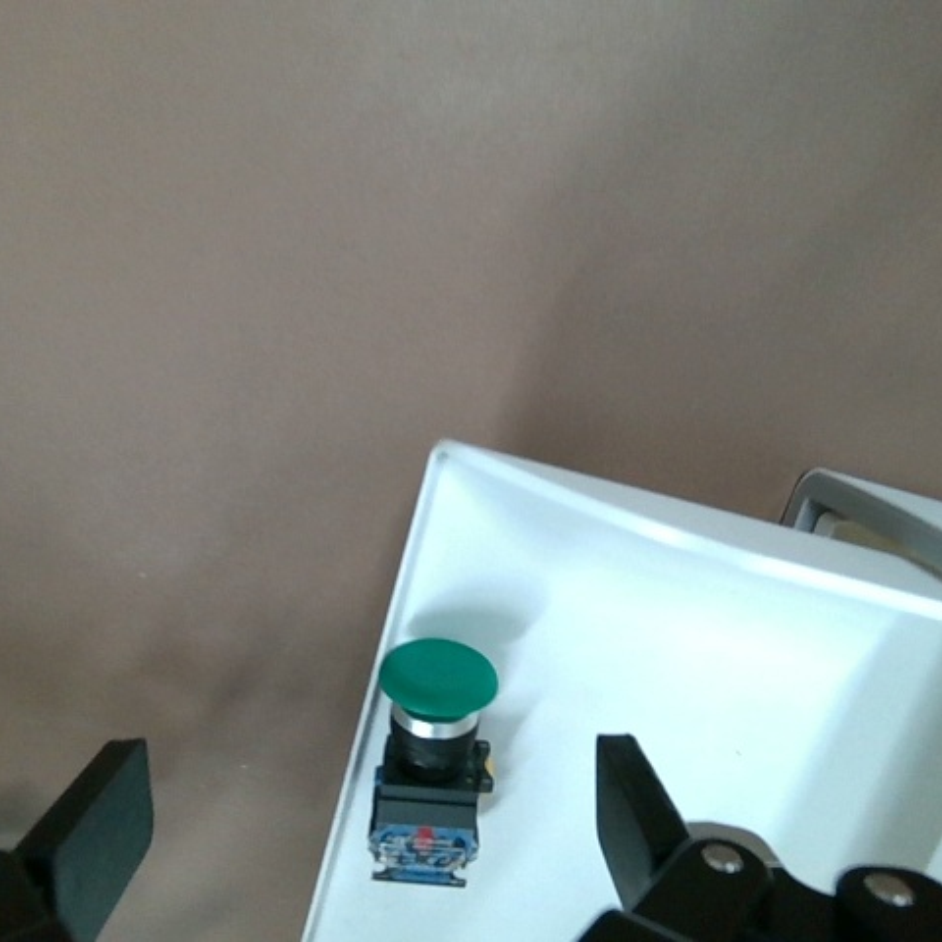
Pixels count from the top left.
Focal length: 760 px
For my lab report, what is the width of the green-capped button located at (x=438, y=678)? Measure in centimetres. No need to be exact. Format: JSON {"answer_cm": 4}
